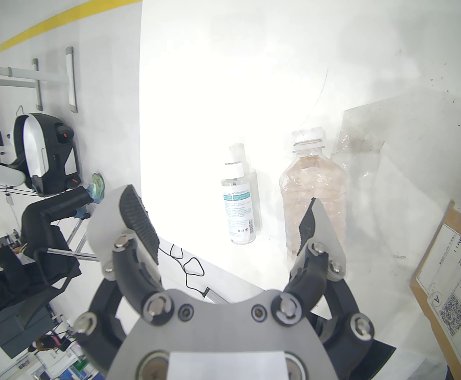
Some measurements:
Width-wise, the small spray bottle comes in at 3.6 centimeters.
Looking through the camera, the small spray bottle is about 23.0 centimeters away.
